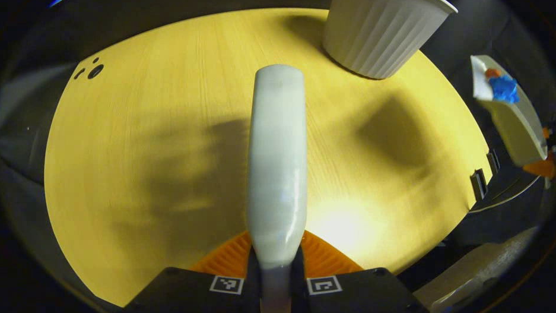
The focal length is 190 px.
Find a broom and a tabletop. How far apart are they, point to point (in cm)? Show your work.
Broom: pixel (276, 164), depth ≈ 9.6 cm
Tabletop: pixel (143, 134), depth ≈ 18.2 cm
Difference across the image ≈ 15.3 cm
Depth difference = 18.2 - 9.6 = 8.6 cm
Straight-line distance = sqrt(difference across the image^2 + depth difference^2) = sqrt(15.3^2 + 8.6^2) = 17.6 cm
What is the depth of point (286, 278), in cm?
8.1
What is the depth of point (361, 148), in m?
0.201
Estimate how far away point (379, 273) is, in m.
0.059
